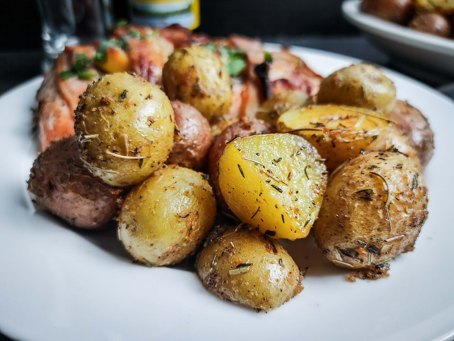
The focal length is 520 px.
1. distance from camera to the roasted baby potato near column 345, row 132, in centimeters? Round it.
20 cm
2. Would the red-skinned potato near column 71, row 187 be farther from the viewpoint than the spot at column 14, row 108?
Nope
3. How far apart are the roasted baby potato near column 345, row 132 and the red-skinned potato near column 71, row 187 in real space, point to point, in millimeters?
104 mm
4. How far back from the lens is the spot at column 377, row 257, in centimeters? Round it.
18 cm
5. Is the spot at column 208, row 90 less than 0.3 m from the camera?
Yep
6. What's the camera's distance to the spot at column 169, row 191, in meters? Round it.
0.19 m
